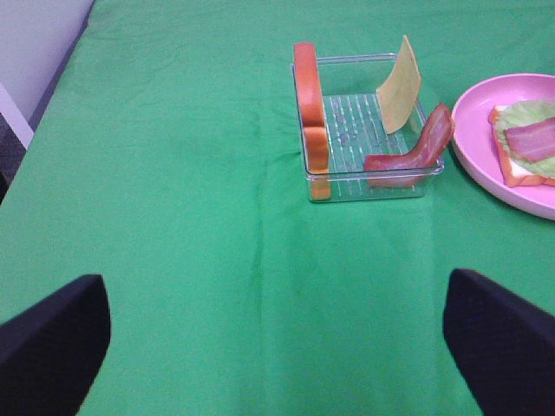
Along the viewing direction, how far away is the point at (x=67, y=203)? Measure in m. 0.455
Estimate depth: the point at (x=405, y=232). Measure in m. 0.418
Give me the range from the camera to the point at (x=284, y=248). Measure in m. 0.411
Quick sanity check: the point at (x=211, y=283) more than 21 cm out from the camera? Yes.
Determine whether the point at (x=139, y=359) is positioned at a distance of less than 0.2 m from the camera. No.
